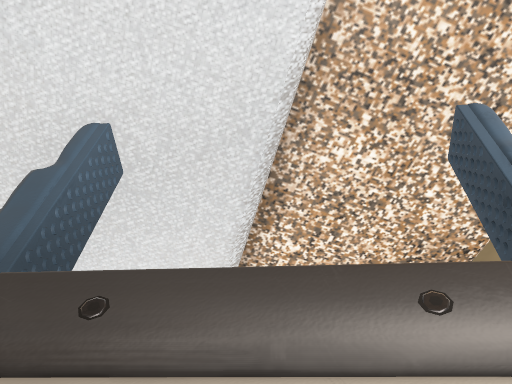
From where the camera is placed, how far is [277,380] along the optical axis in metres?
0.062

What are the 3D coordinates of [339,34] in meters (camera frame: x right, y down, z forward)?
(0.045, -0.086, 0.266)

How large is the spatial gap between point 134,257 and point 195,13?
15.6cm

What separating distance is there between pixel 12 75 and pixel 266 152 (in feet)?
0.436

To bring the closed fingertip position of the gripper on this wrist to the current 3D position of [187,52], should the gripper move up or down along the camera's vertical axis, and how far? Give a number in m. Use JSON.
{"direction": "up", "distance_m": 0.048}

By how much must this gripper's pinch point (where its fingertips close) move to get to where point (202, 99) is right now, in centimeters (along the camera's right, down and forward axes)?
(-3.4, -2.9, 8.0)

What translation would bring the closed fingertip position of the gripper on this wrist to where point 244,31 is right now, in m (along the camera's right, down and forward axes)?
(-0.013, -0.056, 0.060)

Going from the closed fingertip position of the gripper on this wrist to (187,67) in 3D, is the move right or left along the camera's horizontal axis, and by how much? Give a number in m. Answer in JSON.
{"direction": "left", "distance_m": 0.040}

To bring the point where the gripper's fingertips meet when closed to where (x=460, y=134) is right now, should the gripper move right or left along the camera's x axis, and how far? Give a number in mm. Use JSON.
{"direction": "right", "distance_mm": 54}

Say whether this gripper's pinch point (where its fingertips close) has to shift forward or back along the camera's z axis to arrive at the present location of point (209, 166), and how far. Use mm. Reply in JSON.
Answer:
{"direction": "forward", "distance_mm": 102}

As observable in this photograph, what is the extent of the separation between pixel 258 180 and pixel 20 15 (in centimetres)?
14.2

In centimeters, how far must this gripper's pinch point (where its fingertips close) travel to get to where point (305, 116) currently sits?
13.6

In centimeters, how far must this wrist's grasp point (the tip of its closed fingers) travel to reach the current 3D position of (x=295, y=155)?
14.8

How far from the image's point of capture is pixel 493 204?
12.5 cm

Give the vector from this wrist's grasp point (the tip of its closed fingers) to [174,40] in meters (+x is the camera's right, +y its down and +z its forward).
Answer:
(-0.046, -0.053, 0.064)

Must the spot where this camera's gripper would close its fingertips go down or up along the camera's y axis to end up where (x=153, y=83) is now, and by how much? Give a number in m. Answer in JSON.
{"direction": "up", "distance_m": 0.036}

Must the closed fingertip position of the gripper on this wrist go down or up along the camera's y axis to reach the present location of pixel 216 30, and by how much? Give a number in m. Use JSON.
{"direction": "up", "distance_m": 0.057}

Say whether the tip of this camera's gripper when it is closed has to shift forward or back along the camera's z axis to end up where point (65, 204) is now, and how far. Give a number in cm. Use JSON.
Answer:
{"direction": "back", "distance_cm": 3.4}

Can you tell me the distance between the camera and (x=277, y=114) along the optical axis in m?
0.250

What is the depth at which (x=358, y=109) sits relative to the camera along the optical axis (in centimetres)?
29.0
